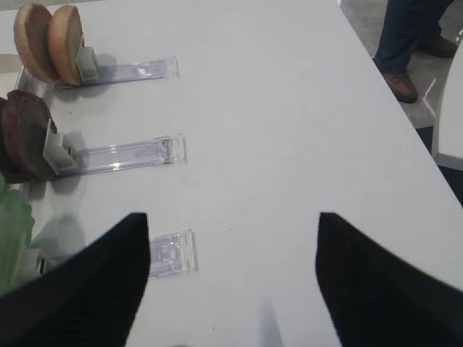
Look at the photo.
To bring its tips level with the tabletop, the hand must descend 20.8 centimetres.
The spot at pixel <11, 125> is 9.0 centimetres above the tabletop.
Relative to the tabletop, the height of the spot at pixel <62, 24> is 8.8 centimetres.
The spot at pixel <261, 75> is 0.0 centimetres above the tabletop.
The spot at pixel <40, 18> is 9.4 centimetres above the tabletop.
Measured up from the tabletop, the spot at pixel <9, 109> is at 9.6 centimetres.
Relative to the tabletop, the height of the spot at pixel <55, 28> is 8.7 centimetres.
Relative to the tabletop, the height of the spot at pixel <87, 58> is 4.0 centimetres.
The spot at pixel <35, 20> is 9.8 centimetres above the tabletop.
